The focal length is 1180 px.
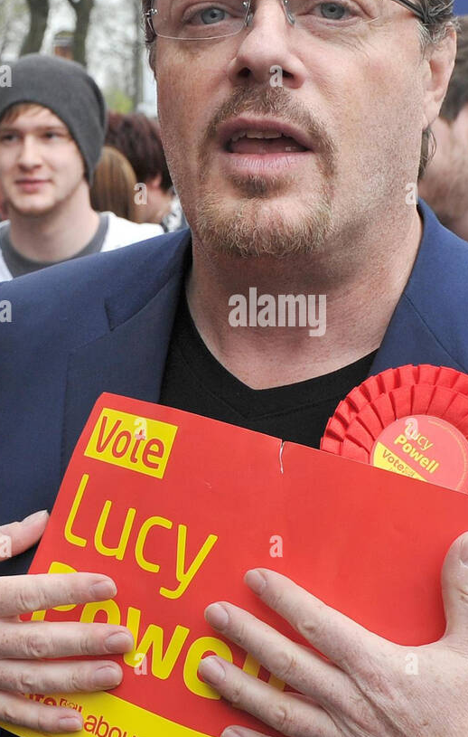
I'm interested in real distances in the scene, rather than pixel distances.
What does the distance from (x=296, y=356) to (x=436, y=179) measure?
2449mm

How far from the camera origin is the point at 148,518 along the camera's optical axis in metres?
1.58

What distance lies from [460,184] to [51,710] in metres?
2.93

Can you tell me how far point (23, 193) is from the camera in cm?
431

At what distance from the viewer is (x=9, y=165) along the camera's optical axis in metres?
4.38

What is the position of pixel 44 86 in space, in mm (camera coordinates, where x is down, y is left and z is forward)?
(-1049, 704, 4423)

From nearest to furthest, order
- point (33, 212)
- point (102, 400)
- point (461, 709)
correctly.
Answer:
point (461, 709) < point (102, 400) < point (33, 212)

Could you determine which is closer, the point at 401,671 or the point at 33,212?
the point at 401,671

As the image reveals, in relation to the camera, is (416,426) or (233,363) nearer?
(416,426)

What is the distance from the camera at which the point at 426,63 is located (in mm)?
1854

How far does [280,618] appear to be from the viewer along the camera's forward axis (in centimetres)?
145

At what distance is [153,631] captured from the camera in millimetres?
1533

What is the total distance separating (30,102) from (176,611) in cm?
326

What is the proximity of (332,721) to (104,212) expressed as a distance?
3.82m

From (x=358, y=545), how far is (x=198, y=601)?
0.22 metres

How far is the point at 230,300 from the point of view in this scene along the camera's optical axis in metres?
1.82

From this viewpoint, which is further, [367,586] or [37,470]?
[37,470]

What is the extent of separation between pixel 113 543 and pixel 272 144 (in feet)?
1.95

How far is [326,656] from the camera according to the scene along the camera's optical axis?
1.38m

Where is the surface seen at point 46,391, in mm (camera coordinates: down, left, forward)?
(35, 293, 1865)

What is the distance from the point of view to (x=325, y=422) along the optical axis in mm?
1730

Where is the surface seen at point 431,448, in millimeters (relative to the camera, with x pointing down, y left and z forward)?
(102, -251, 1496)

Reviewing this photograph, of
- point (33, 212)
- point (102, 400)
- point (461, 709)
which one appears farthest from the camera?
point (33, 212)
